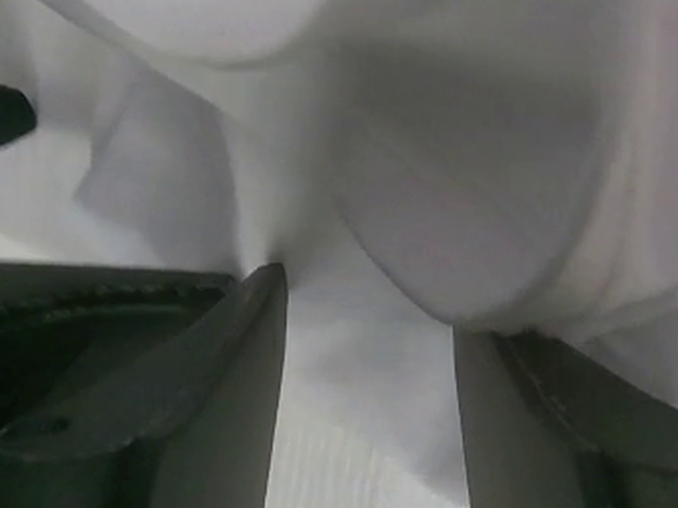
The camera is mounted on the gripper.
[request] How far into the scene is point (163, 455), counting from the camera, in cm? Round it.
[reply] roughly 7 centimeters
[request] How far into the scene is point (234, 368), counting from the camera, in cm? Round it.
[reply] roughly 10 centimeters
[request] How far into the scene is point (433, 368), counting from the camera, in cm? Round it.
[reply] roughly 18 centimeters
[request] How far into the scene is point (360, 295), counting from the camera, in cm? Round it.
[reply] roughly 18 centimeters
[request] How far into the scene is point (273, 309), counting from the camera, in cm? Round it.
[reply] roughly 13 centimeters
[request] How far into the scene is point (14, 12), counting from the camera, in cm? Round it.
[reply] roughly 20 centimeters
